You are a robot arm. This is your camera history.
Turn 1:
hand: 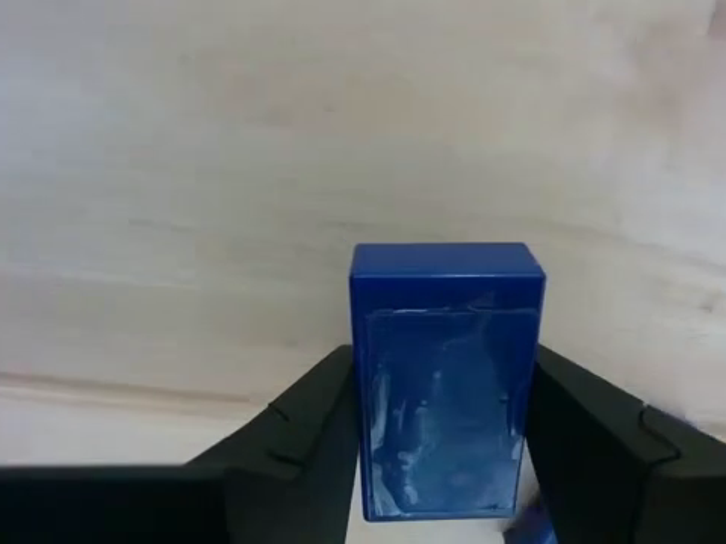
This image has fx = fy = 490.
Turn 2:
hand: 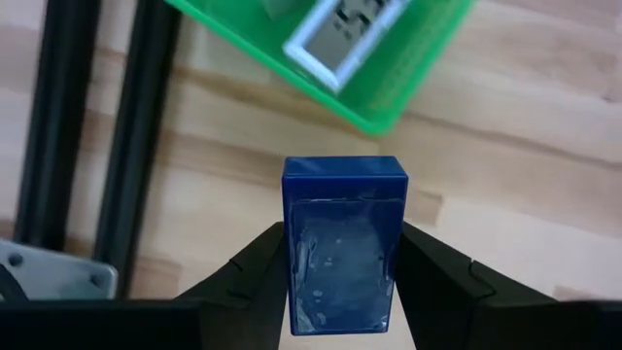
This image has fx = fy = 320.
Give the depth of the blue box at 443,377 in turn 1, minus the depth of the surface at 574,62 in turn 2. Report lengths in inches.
-4.8 inches

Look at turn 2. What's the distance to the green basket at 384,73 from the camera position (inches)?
about 8.1 inches

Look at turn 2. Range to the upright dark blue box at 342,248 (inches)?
about 3.4 inches

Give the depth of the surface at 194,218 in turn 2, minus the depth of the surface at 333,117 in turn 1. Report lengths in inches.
4.3 inches

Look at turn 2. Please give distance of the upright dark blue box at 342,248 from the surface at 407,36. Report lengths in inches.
about 6.7 inches

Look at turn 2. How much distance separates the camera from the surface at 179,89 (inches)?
about 8.4 inches

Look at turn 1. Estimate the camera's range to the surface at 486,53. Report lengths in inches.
about 4.2 inches

